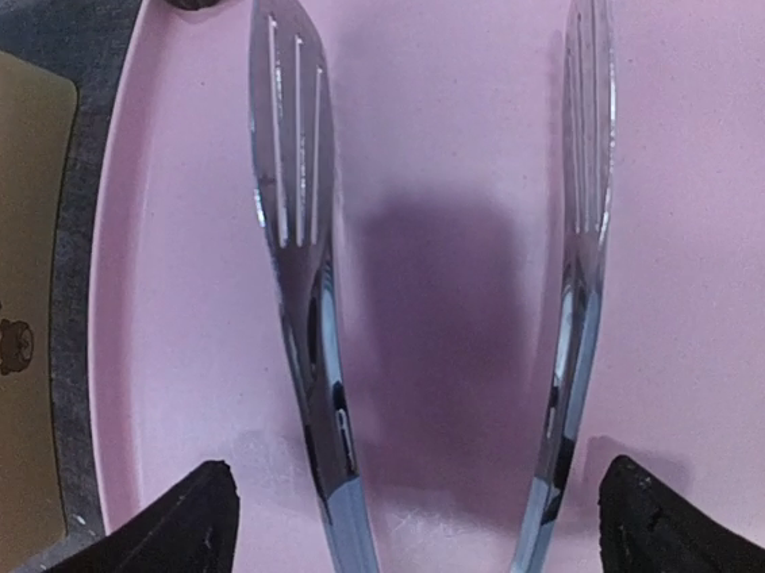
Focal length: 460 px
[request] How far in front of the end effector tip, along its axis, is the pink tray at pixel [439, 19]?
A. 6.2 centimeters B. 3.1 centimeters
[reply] A.
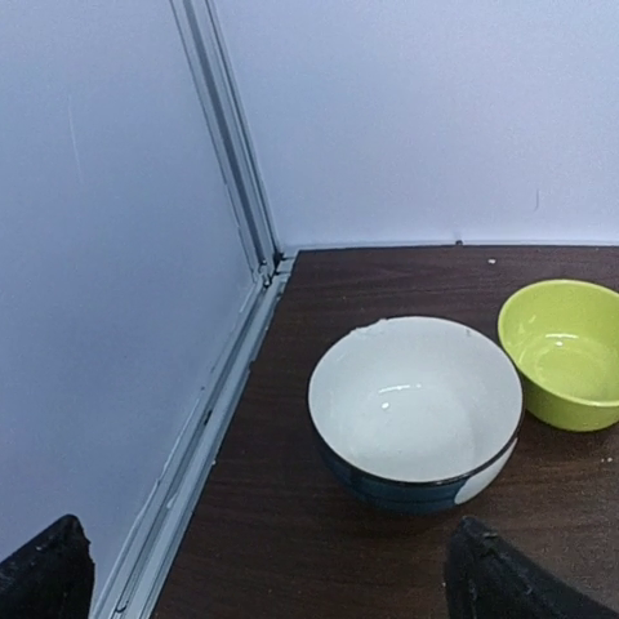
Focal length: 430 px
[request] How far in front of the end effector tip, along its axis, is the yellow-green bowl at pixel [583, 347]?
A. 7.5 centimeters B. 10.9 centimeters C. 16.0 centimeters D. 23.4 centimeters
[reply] C.
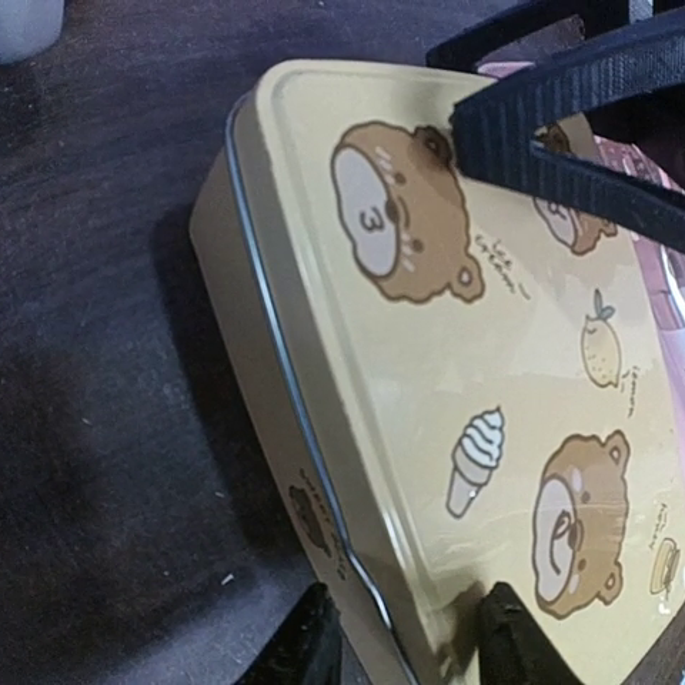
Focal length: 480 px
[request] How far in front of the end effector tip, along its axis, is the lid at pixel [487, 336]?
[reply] 3.0 centimeters
